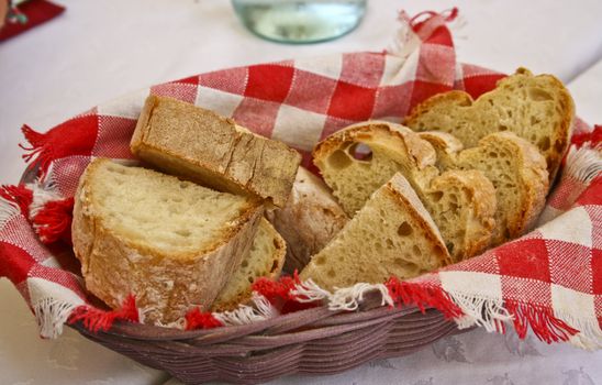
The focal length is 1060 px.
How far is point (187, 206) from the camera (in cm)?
61.6
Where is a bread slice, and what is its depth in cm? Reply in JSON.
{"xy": [158, 238], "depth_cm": 58.0}
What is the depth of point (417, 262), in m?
0.61
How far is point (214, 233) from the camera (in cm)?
59.0
